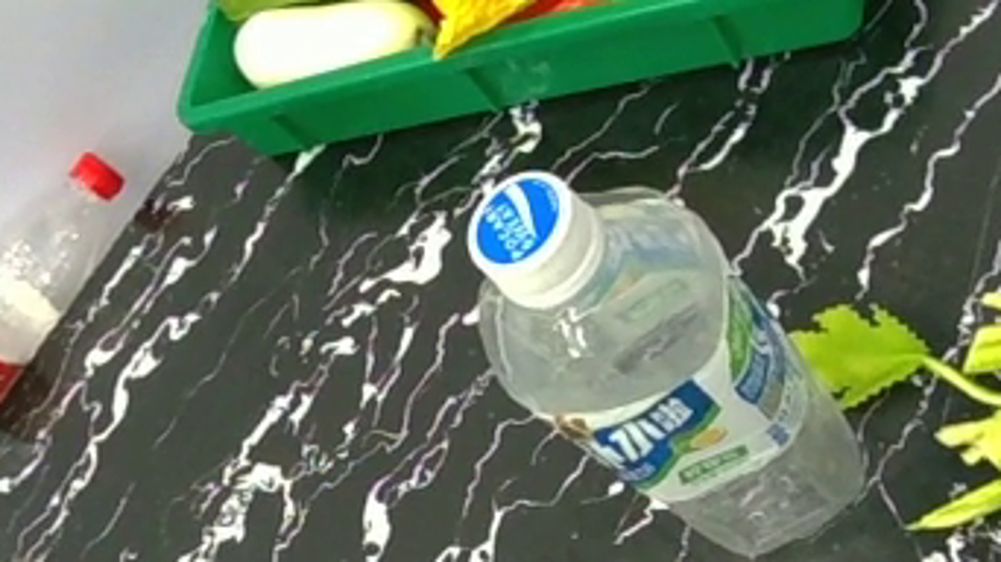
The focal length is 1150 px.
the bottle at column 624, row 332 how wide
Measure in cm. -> The bottle at column 624, row 332 has a width of 6.3 cm.
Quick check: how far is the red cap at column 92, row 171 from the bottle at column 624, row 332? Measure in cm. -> The Euclidean distance from the red cap at column 92, row 171 to the bottle at column 624, row 332 measures 52.1 cm.
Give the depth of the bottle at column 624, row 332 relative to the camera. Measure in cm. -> The bottle at column 624, row 332 lies at roughly 29.8 cm from the camera.
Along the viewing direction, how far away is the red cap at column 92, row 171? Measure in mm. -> The camera sees the red cap at column 92, row 171 at a depth of 727 mm.
